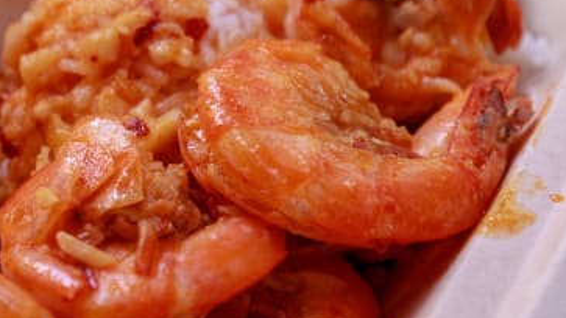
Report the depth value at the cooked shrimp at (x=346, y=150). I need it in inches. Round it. Depth: 12 in.
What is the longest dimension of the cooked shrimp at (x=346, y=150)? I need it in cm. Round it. Somewhere around 6 cm.
